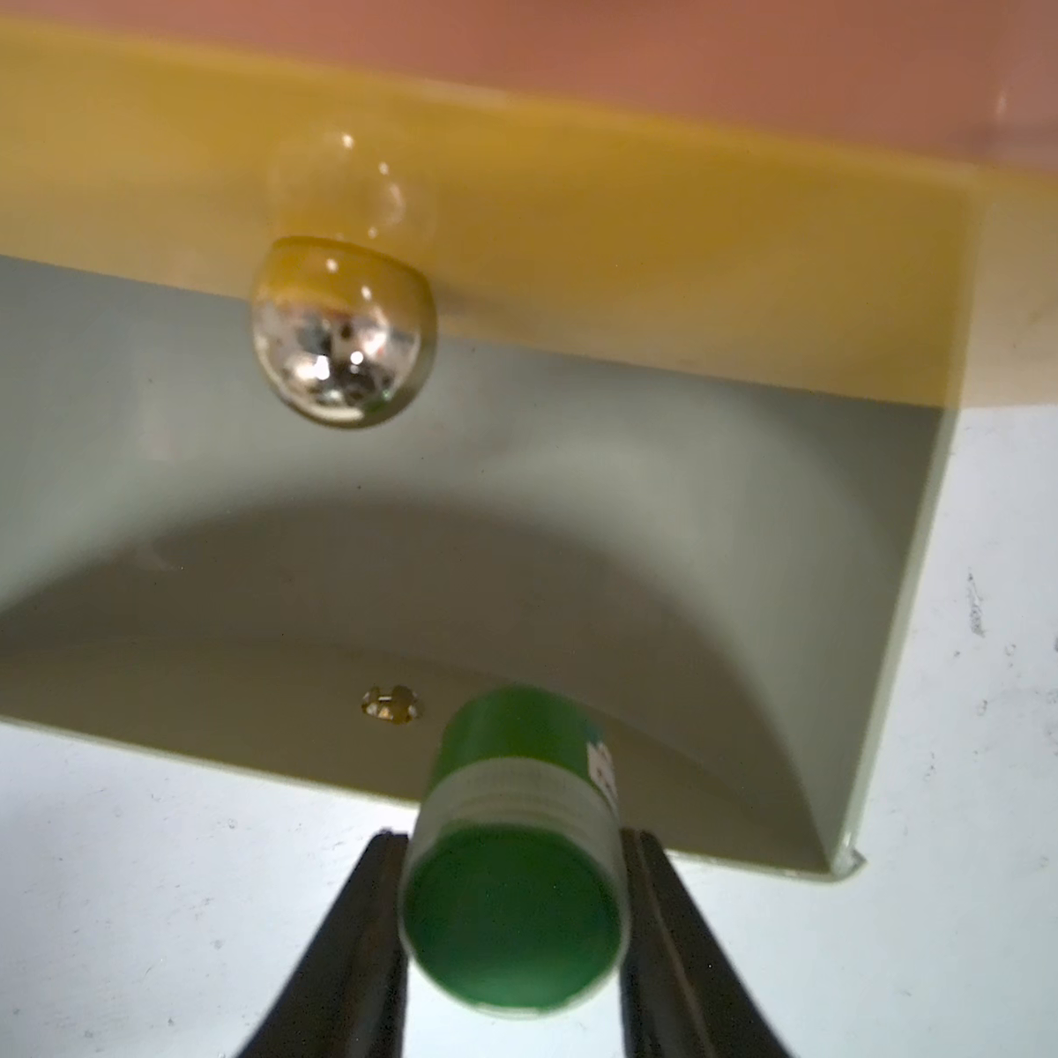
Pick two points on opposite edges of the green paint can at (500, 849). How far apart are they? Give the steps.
Real size ≈ 2.8 cm
Endpoints: (409, 849), (621, 849)
Size in pixels = 621 - 409 = 212 px
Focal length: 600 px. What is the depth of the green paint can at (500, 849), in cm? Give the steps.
Depth = focal length · real size / size in pixels = 600 · 2.8 / 212 = 7.9 cm
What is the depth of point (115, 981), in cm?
25.0
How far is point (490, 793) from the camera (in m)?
0.082
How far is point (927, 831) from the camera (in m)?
0.225
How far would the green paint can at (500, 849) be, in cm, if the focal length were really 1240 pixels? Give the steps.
Depth = focal length · real size / size in pixels = 1240 · 2.8 / 212 = 16.4 cm
